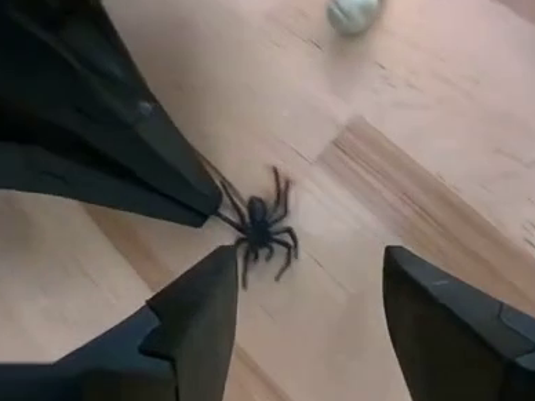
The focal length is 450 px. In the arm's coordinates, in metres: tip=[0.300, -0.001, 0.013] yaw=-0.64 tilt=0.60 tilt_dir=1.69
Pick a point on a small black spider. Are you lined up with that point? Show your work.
Small black spider: pixel (262, 232)
Where the gripper would land if lowered vertically: (342, 264)
Error right in the image ≈ -0.024 m
Error up in the image ≈ 0.008 m
Image right, in the arm's axes = (cos(yaw), sin(yaw)) = (cos(-0.64), sin(-0.64)) = (0.802, -0.597)
Image up, in the arm's axes = (-sin(yaw), cos(yaw)) = (0.597, 0.802)
Move = error right × image right + error up × image up = -0.024 × (0.802, -0.597) + 0.008 × (0.597, 0.802) = (-0.014, 0.021) m
Goal = tip + move = (0.300, -0.001) + (-0.014, 0.021) = (0.286, 0.020) m
Length of the move = √((-0.014)² + 0.021²) = 0.025 m
Lined up (within 0.02 m)? 0.025 ≥ 0.02, so no
